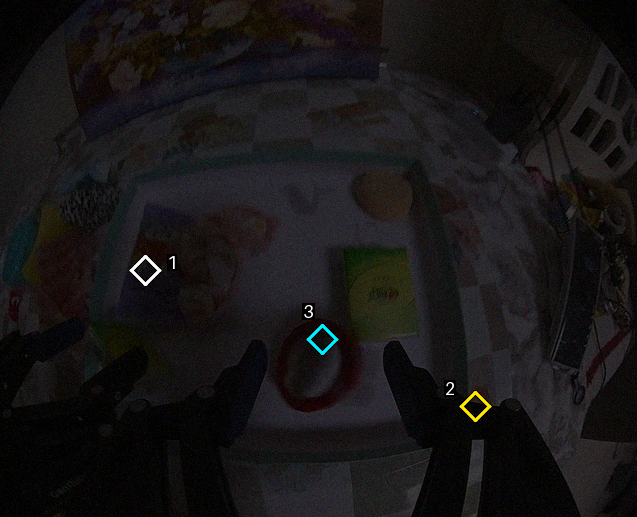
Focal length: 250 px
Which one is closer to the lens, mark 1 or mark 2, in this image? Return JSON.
{"answer": "mark 2"}
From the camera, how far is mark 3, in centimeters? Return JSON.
{"answer_cm": 14.2}
